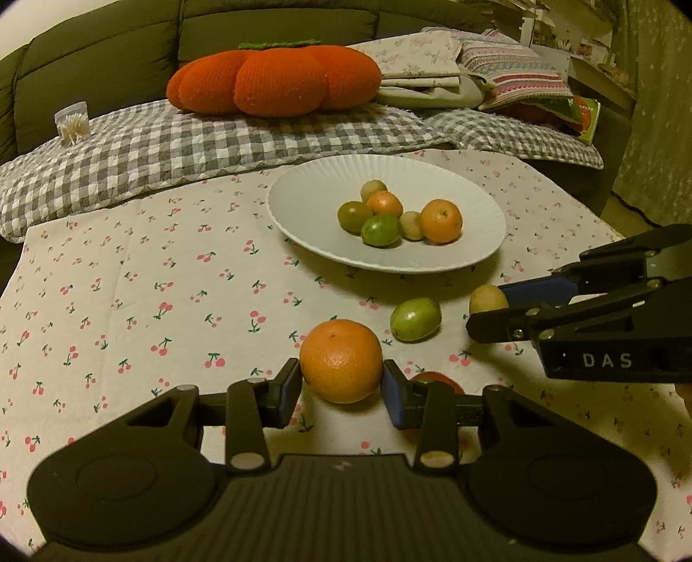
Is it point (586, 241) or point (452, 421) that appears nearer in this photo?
point (452, 421)

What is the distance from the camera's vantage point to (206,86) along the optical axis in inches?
13.68

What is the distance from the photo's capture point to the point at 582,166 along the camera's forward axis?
63.4 cm

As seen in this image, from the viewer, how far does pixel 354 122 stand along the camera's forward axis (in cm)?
44.3

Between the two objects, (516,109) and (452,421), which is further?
(516,109)

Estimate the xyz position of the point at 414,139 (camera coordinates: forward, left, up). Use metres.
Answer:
(0.450, -0.112, 0.231)

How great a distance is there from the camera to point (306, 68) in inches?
14.22

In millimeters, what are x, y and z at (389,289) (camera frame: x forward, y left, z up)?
(243, -36, 1)

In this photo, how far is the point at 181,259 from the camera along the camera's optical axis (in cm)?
26.1

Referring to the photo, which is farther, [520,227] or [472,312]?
[520,227]

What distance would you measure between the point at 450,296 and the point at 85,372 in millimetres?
278

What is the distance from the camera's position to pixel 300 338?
8.03 inches

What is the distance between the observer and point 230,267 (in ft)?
0.836

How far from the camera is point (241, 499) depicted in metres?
0.048

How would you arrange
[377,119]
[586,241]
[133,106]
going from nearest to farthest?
[586,241], [377,119], [133,106]

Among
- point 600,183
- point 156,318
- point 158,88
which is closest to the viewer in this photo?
point 156,318

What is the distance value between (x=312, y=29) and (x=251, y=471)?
3.305 feet

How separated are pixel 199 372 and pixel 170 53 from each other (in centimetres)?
91.8

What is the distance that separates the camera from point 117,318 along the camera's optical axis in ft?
0.677

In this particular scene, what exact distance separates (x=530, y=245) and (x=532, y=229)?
4.0 centimetres

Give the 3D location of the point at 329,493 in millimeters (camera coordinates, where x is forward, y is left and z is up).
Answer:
(51, 2, -38)

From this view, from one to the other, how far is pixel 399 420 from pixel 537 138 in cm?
72.1

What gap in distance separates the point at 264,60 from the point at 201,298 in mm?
341
